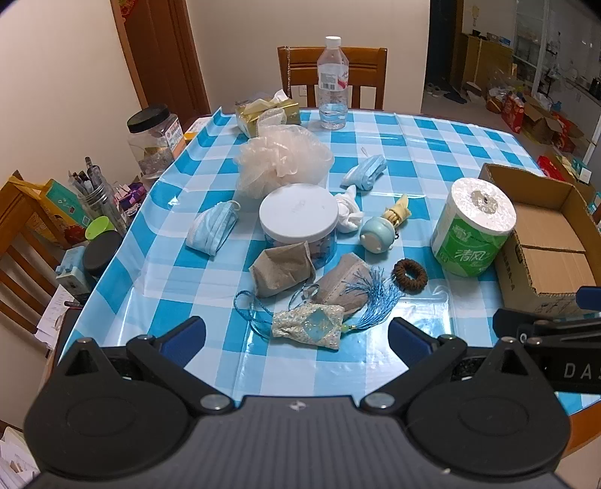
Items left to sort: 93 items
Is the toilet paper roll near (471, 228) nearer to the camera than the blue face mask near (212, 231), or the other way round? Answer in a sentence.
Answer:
Of the blue face mask near (212, 231) and the toilet paper roll near (471, 228), the lower depth value goes to the toilet paper roll.
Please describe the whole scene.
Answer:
A dining table with a checked plastic cover holds a mix of household items, including a water bottle, a cardboard box, a tub and some face masks. Black gripper parts reach in from the bottom of the view. Wooden chairs stand around the table, and a cluttered area with boxes is visible in the background.
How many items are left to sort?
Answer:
There are 93 items left to sort.
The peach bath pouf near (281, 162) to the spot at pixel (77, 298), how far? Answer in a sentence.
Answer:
The distance from the peach bath pouf near (281, 162) to the spot at pixel (77, 298) is 379 millimetres.
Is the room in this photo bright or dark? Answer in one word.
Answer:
Bright
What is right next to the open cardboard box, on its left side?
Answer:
A large paper roll in green packaging
